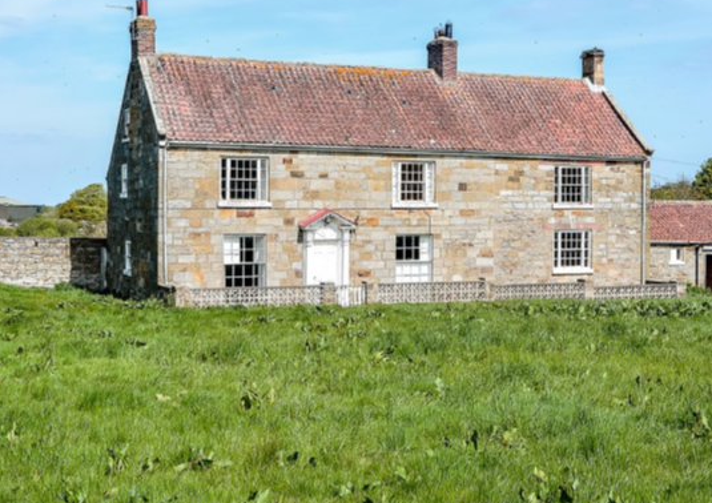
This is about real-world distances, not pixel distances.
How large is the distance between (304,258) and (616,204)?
12677mm

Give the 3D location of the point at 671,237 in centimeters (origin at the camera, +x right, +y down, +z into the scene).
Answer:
(1442, -64, 4364)

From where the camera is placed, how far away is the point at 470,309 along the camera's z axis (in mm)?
25425

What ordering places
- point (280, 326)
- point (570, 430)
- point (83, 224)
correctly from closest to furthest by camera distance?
point (570, 430), point (280, 326), point (83, 224)

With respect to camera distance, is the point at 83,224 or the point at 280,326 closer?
the point at 280,326

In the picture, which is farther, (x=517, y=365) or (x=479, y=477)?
(x=517, y=365)

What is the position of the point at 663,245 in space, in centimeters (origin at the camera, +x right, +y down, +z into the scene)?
(1399, -27, 4349)

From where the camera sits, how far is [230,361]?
1595 centimetres

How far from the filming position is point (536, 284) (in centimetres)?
3264

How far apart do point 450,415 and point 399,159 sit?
2343cm

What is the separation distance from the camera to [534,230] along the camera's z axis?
35916 millimetres

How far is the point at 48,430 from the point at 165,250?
69.0 ft

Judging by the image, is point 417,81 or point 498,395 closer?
point 498,395

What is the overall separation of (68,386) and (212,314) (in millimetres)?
10539

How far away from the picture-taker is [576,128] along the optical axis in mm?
37192

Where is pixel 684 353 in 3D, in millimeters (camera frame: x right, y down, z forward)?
(5651, 1749, 16457)

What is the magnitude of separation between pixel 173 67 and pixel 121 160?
515 centimetres

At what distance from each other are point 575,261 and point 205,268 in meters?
14.1

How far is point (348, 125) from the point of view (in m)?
34.0

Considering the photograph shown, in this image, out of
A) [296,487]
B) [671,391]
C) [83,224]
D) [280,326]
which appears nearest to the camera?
[296,487]

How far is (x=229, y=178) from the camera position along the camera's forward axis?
32.4m

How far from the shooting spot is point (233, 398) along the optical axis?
41.4 ft

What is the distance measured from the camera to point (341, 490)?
8.47 meters
